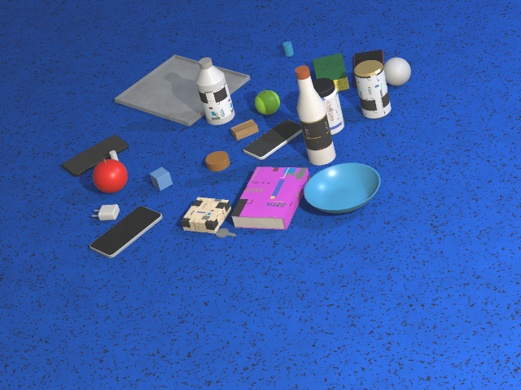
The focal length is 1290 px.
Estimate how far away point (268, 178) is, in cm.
277.6
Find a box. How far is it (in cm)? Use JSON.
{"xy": [206, 215], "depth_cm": 272.2}
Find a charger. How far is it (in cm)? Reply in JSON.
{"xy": [107, 212], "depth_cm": 282.5}
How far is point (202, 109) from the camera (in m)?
3.123
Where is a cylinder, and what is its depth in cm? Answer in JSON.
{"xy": [217, 161], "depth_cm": 289.3}
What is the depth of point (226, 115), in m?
3.047
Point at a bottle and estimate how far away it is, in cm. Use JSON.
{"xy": [214, 93], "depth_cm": 300.5}
